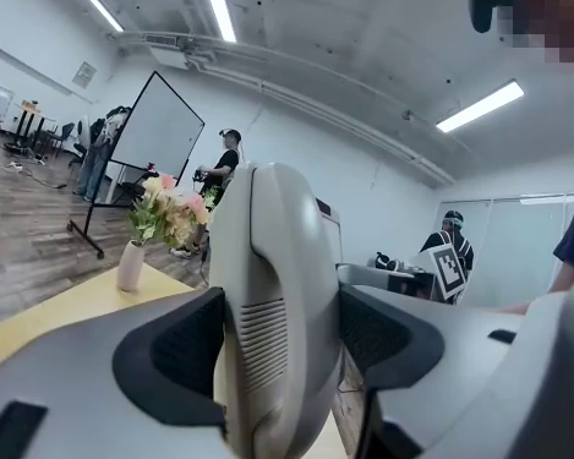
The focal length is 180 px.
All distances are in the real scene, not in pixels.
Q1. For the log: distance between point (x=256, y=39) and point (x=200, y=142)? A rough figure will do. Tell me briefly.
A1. The 3D distance between point (x=256, y=39) and point (x=200, y=142) comes to 2.3 m.

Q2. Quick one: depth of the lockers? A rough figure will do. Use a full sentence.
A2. I'd need a view that shows the lockers, and this one doesn't.

